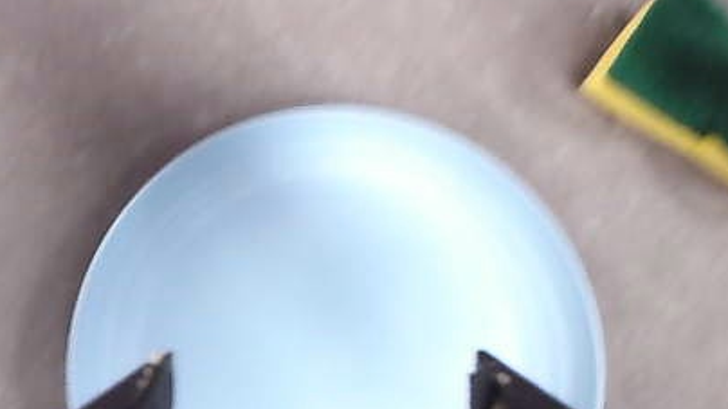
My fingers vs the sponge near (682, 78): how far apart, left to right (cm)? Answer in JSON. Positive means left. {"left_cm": -15.7}
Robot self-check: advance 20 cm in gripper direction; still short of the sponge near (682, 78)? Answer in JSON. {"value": true}
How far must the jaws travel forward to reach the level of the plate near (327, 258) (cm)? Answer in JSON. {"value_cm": 20.1}
